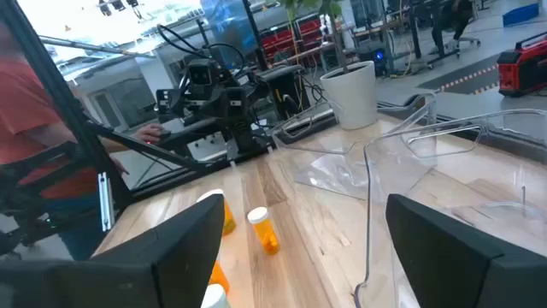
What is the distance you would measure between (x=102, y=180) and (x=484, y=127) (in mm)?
824

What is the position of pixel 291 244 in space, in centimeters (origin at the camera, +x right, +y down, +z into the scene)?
(2.0, 11.9, 37.7)

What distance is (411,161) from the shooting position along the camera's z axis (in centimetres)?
40.7

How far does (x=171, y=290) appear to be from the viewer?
0.226 ft

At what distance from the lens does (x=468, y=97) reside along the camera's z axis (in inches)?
116.09

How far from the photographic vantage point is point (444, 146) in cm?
47.4

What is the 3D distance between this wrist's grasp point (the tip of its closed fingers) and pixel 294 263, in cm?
26.0

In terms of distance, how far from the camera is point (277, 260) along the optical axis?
0.358m

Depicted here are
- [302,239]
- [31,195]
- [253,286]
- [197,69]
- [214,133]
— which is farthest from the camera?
[214,133]

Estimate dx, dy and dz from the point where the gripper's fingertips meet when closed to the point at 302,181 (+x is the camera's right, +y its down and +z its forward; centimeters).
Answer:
(3.7, 3.0, 42.3)

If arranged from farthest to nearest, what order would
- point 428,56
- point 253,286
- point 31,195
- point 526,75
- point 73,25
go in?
1. point 428,56
2. point 73,25
3. point 526,75
4. point 31,195
5. point 253,286

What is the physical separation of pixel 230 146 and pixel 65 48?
14.862 ft

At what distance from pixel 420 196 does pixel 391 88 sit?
13.624ft

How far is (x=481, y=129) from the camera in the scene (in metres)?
0.446

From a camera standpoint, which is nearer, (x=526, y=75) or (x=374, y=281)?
(x=374, y=281)

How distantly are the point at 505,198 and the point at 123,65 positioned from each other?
4.933m

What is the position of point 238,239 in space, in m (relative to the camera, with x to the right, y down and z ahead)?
(-0.062, 0.129, 0.433)

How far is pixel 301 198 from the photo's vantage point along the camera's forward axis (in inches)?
18.94

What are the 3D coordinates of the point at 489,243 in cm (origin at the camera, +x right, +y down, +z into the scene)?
(5.0, 2.1, 6.5)

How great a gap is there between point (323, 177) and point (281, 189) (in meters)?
0.083

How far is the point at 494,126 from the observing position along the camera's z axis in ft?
1.410

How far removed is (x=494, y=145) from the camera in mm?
419

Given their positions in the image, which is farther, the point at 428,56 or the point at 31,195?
the point at 428,56

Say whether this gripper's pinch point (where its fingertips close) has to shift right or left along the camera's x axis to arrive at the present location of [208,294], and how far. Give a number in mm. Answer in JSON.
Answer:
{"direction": "left", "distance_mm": 75}

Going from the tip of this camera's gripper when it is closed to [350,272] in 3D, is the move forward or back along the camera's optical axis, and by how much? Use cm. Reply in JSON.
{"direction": "forward", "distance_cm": 19.2}

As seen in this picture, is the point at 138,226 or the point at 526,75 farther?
the point at 526,75

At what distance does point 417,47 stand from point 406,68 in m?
0.369
